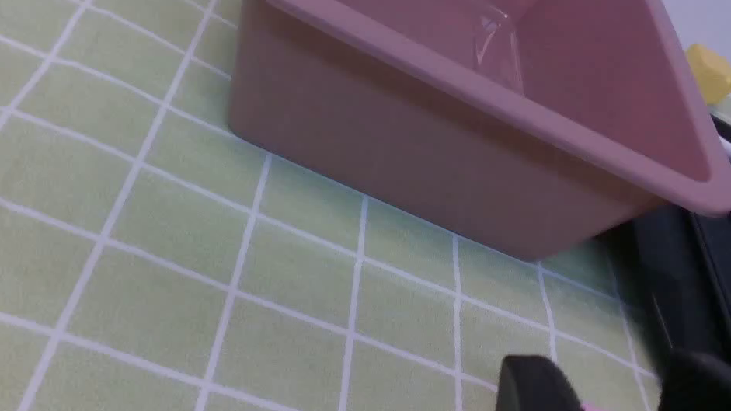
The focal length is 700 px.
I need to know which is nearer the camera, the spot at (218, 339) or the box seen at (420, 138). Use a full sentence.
Of the spot at (218, 339) and the box seen at (420, 138), the one in front from the camera's view is the spot at (218, 339).
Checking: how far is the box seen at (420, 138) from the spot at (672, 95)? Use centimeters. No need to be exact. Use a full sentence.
The vector from the box seen at (420, 138) to the spot at (672, 95) has a length of 13 cm.
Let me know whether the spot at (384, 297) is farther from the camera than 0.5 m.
No
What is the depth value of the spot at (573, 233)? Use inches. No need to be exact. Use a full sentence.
Looking through the camera, the spot at (573, 233) is about 12 in away.
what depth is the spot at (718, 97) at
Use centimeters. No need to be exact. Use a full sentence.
The spot at (718, 97) appears at a camera distance of 57 cm.
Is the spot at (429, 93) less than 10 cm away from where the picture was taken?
No
